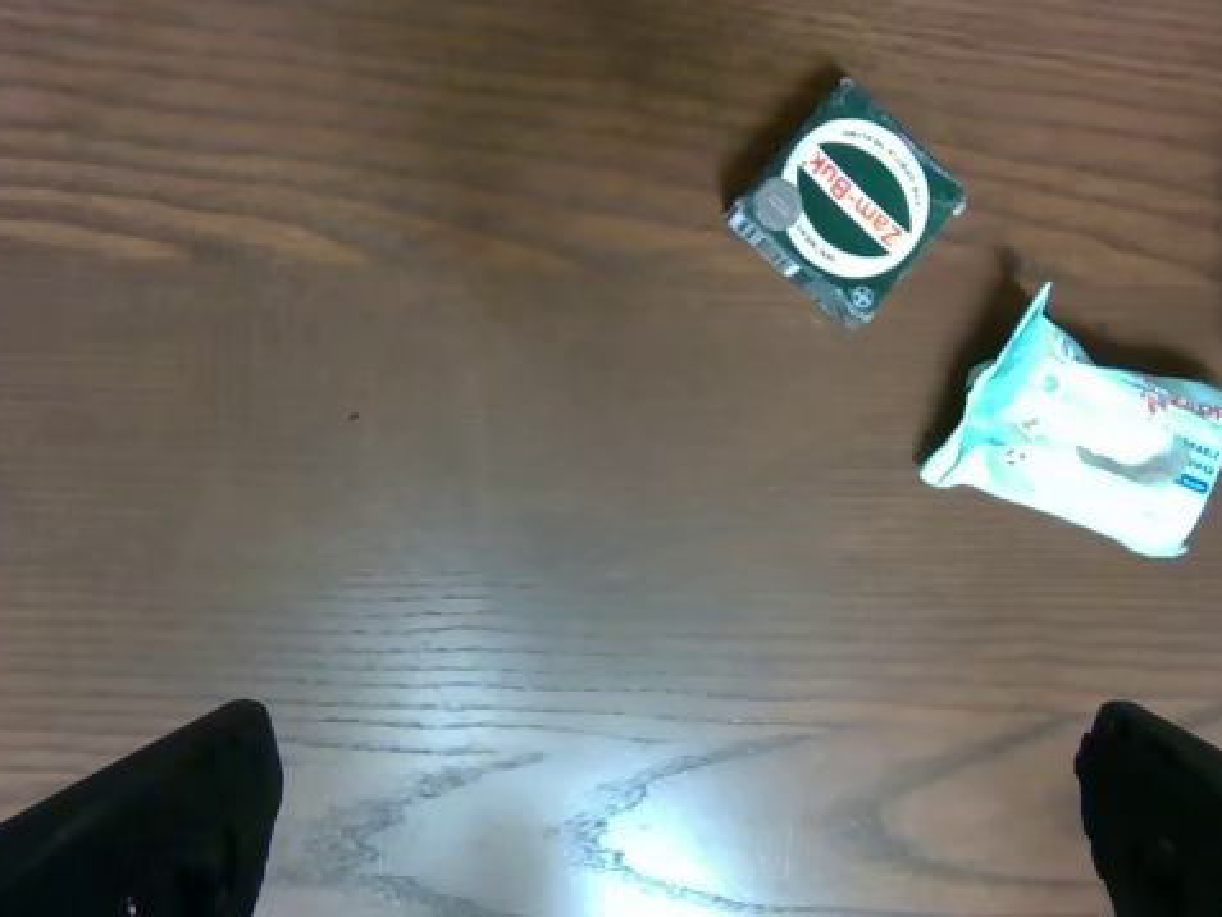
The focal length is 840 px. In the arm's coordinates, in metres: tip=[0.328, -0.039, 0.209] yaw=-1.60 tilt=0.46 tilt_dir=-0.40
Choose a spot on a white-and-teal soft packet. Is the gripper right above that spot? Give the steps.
White-and-teal soft packet: at (1090, 441)
Where the gripper would land: (565, 532)
Gap right in the image ≈ 0.190 m
Gap up in the image ≈ 0.036 m
Image right, in the arm's axes = (cos(yaw), sin(yaw)) = (cos(-1.60), sin(-1.60)) = (-0.029, -1.000)
Image up, in the arm's axes = (-sin(yaw), cos(yaw)) = (1.000, -0.029)
Move = gap right * image right + gap up * image up = 0.190 * (-0.029, -1.000) + 0.036 * (1.000, -0.029) = (0.030, -0.191) m
Goal = tip + move = (0.328, -0.039) + (0.030, -0.191) = (0.358, -0.230) m
Distance to move = sqrt(0.030^2 + (-0.191)^2) = 0.193 m
Lined up (within 0.02 m)? 0.193 >= 0.02, so no
